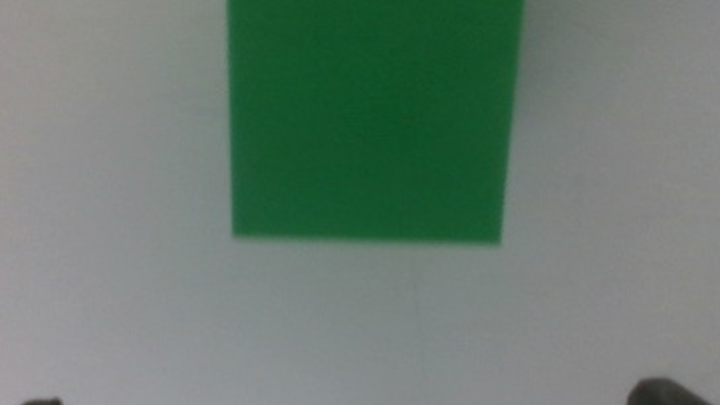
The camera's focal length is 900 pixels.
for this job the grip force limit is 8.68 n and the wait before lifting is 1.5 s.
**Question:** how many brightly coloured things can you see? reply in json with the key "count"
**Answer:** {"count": 1}

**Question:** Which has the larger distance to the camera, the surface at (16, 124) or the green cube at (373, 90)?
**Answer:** the surface at (16, 124)

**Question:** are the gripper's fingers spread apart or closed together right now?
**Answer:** they're spread wide apart.

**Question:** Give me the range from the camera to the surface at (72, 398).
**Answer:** 23.0 cm

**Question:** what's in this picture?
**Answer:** a plain pale grey surface with a green square-looking block at the top, and dark gripper tips just showing in the bottom corners.

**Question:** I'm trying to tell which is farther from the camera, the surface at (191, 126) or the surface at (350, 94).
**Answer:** the surface at (191, 126)

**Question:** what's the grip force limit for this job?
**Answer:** the grip force limit is 8.68 n.

